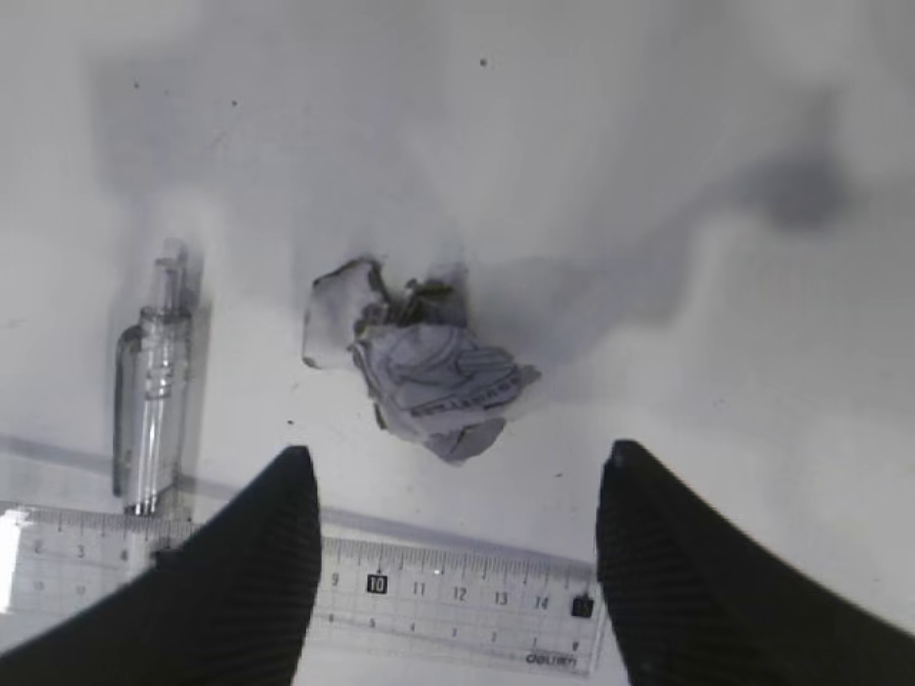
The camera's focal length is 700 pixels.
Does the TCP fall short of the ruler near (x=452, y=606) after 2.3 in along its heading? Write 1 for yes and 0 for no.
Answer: 0
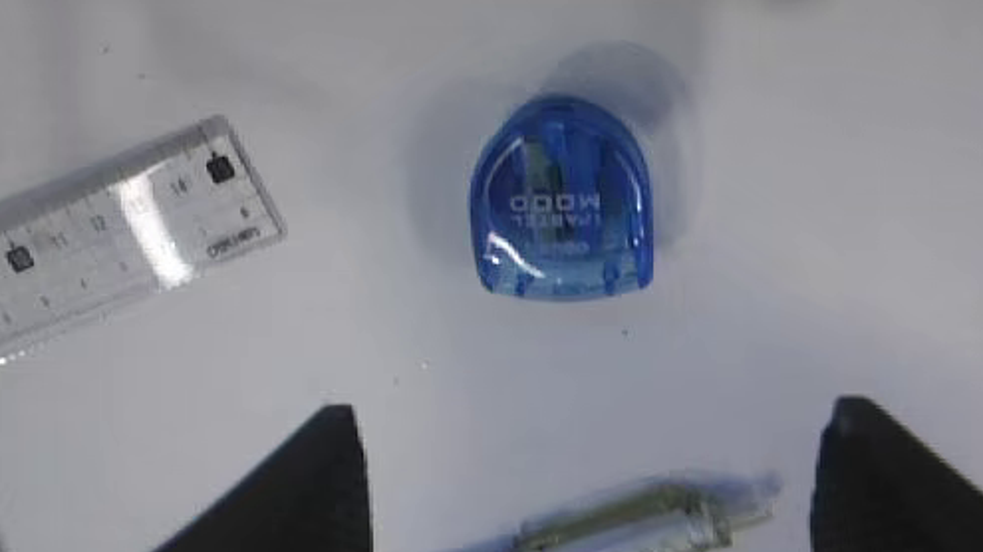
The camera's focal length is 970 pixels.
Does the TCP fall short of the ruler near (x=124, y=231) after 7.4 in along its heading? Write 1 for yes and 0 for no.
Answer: 0
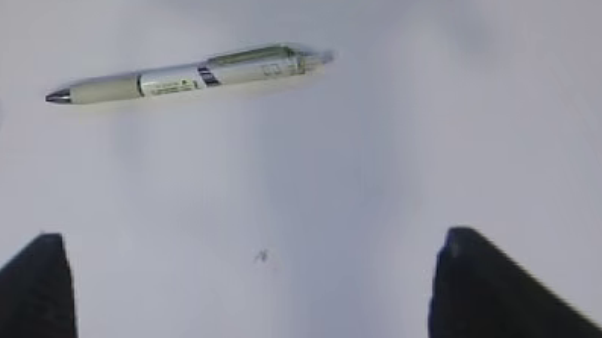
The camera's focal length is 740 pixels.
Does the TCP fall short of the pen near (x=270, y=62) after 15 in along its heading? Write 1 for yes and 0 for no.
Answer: 0
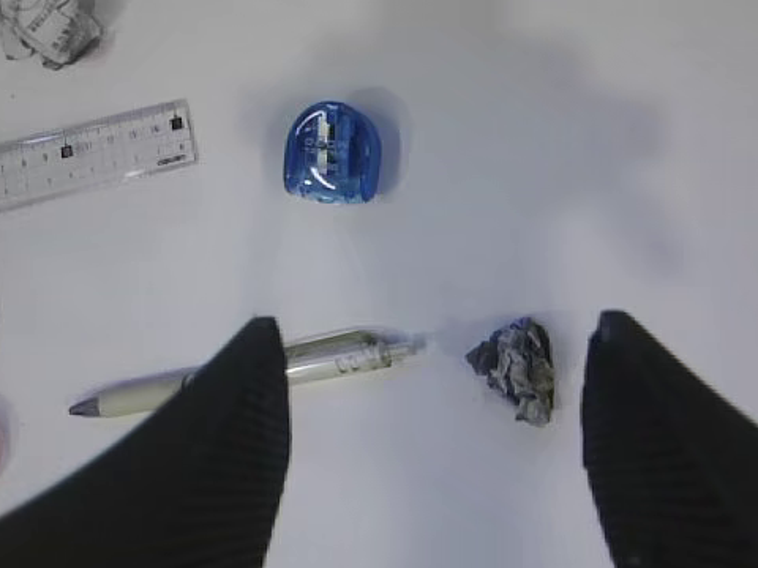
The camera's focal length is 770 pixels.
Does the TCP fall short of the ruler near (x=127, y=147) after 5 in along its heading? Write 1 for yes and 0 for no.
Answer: 1
